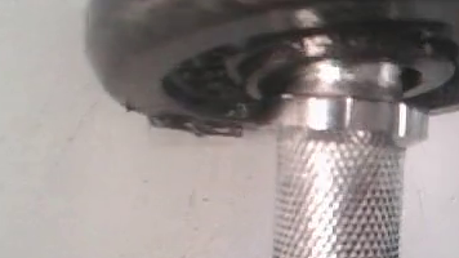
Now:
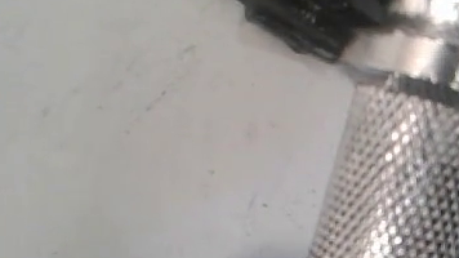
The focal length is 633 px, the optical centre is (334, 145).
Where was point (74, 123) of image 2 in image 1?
[6, 167]
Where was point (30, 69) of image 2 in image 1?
out of view
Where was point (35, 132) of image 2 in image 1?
out of view
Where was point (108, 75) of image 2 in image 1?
[27, 120]
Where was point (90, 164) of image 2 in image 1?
[31, 199]
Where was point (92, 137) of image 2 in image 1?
[26, 176]
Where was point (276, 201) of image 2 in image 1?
[216, 195]
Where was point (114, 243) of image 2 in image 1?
out of view
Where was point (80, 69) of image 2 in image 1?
[0, 121]
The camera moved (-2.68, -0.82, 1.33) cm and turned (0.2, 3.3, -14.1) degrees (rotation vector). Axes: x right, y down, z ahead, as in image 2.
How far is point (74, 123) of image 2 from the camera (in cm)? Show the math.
Match in image 1: (6, 167)
Lens distortion: small
Without the rotation = (6, 167) rotated by (-0.2, -3.3, 14.1) degrees = (-37, 82)
Disparity in x = -37 - 74 = -111 px
Pixels from centre = -37 - 334 = -371 px
Depth = (focal length × move right - pixels from centre × move ahead) / disparity = (633 × (-2.68) - (-371) × 1.33) / (-111) = (-1696.44 - (-493.43)) / (-111) = -1203.01 / (-111) = 10.8 cm
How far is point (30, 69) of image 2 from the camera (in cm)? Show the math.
Match in image 1: out of view, so can't triangulate
Depth by eye ≈ 10.5 cm
